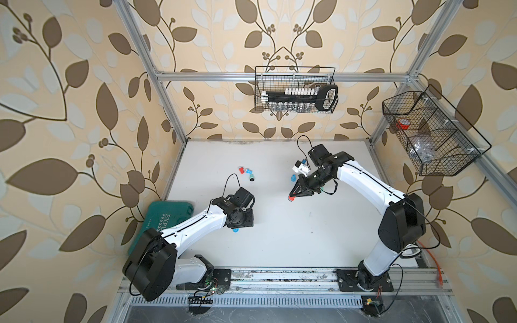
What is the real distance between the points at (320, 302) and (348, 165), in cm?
51.3
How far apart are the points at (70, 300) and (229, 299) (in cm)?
46.1
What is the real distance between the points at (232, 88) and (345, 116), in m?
0.64
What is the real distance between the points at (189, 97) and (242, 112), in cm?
28.5
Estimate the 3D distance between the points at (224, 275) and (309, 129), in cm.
88.0
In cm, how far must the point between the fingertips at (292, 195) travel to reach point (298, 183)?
6.9
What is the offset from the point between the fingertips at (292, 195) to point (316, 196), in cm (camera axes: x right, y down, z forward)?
9.2, -0.1, -2.9
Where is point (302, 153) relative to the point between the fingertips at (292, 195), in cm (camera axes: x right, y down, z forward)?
4.5, -17.2, 1.4
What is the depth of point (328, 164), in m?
0.62
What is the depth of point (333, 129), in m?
1.20
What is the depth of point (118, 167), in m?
0.73
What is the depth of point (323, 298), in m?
0.72
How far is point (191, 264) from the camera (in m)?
0.58
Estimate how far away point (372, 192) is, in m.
0.52
